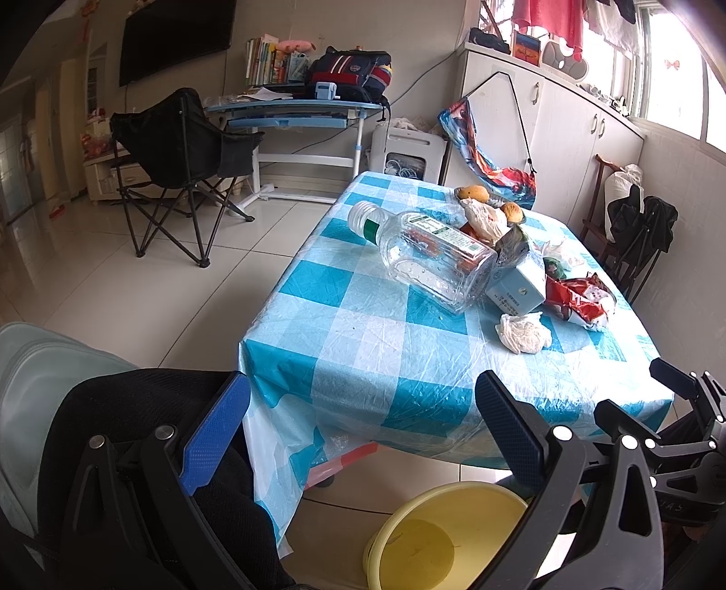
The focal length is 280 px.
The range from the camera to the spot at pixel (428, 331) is 8.6 inches.
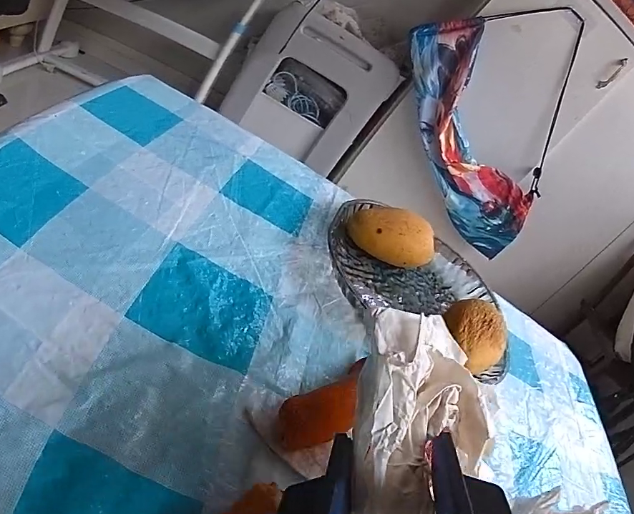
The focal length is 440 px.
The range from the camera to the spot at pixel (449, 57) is 37.0 inches.
